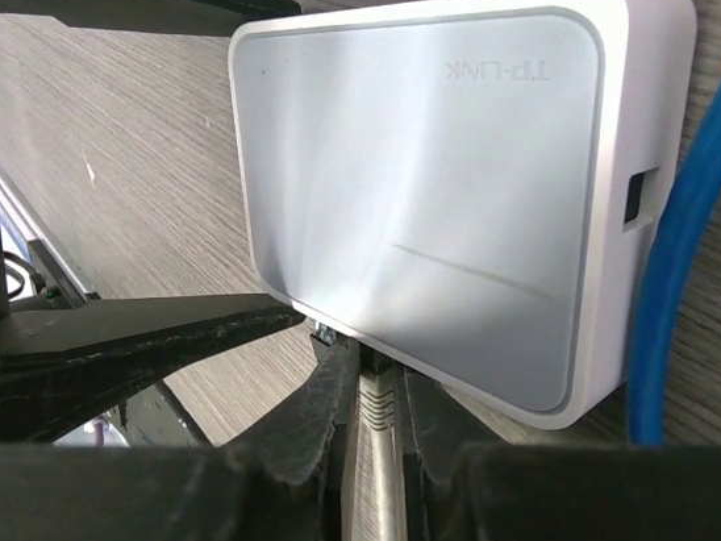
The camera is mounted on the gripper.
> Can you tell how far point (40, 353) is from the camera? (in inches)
~4.4 in.
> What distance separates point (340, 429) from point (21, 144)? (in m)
~0.486 m.
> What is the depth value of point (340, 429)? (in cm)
~8.9 cm.
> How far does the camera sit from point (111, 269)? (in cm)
~36.5 cm.
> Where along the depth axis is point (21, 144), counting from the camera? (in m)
~0.473 m.
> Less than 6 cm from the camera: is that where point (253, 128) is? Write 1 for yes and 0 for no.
0
